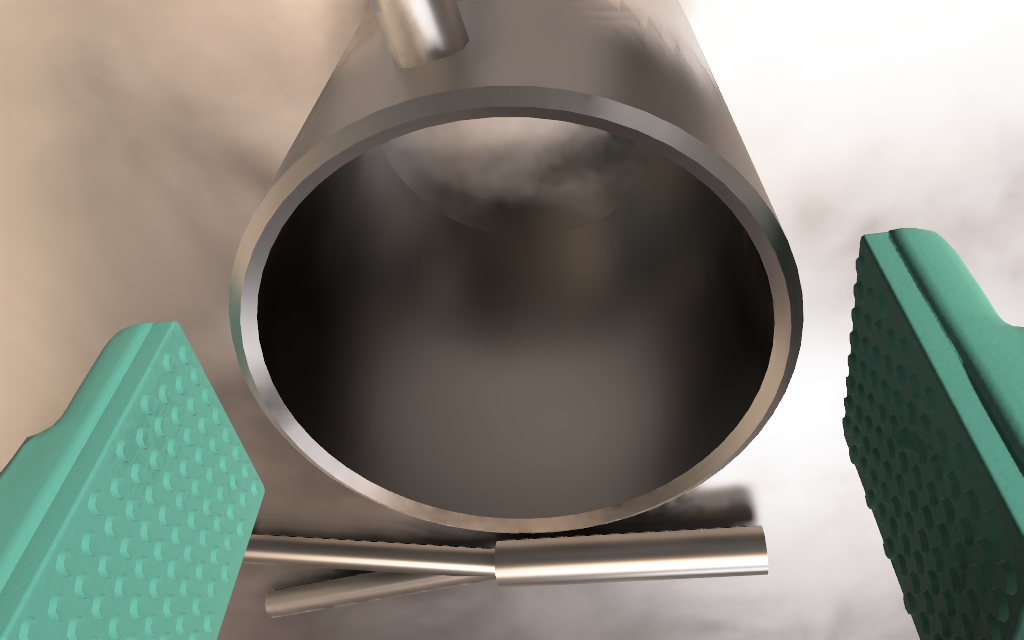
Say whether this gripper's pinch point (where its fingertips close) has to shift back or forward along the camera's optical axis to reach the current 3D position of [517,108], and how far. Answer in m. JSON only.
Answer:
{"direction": "back", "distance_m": 0.027}

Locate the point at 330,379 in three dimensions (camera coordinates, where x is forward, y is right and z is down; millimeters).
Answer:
(153, -32, 10)

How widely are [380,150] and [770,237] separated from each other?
0.116 m

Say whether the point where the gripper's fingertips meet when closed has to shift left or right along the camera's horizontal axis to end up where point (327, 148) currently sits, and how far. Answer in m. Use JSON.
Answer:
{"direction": "left", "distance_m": 0.025}

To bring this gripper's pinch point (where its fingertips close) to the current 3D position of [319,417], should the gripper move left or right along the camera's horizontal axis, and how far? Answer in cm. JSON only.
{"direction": "left", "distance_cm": 3.4}

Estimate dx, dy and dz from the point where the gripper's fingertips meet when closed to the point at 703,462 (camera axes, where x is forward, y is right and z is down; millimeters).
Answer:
(11, 30, 15)

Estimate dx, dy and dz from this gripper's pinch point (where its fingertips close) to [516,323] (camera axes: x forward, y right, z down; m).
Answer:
(0.063, -0.001, -0.008)

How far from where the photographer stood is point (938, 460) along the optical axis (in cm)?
9.3

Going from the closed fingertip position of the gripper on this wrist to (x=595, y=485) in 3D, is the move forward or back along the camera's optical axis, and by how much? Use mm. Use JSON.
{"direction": "forward", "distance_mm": 24}

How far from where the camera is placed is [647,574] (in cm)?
28.8

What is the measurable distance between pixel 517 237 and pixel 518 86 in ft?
0.387

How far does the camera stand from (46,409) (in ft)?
0.898

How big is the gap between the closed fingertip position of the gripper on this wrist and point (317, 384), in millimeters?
39

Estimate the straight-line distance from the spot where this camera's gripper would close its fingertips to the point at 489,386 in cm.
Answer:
4.8

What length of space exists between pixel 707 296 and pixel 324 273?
7.1 centimetres

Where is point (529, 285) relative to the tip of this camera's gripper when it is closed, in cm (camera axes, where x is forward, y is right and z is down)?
(7.4, 0.2, -1.7)

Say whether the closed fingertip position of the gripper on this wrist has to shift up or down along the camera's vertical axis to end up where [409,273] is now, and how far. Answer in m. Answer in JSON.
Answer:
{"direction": "up", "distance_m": 0.019}

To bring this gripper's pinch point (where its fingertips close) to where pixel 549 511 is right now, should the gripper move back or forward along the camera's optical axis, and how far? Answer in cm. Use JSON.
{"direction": "forward", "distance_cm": 2.2}

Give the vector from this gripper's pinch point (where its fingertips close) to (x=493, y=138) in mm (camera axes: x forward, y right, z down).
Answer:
(74, -6, -52)

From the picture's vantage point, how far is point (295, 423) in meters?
0.139
